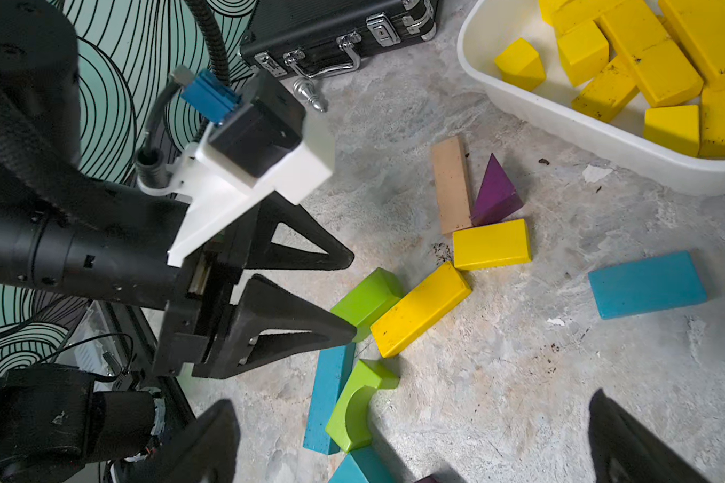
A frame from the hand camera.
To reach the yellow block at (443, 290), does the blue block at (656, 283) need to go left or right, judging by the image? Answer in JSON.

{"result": "left"}

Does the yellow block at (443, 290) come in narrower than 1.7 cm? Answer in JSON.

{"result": false}

